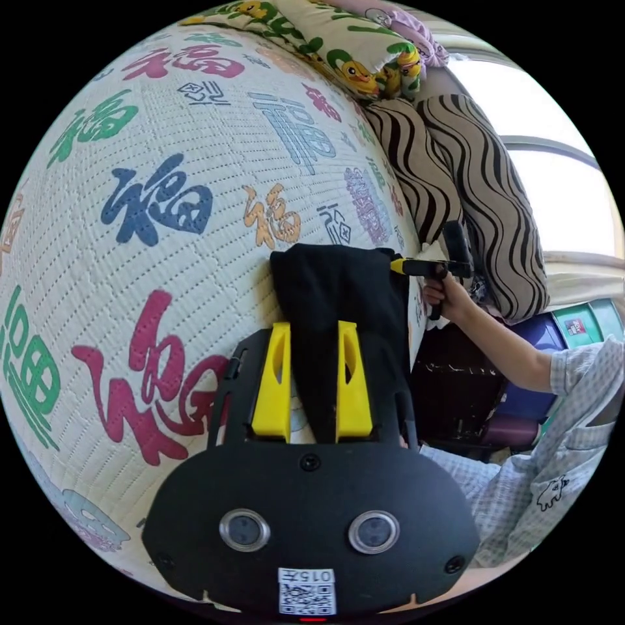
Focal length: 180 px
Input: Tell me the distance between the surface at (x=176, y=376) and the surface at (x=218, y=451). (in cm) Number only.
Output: 5.4
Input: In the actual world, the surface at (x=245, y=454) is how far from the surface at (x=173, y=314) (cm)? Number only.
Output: 7.6
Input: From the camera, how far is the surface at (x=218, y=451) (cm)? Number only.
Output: 4.6
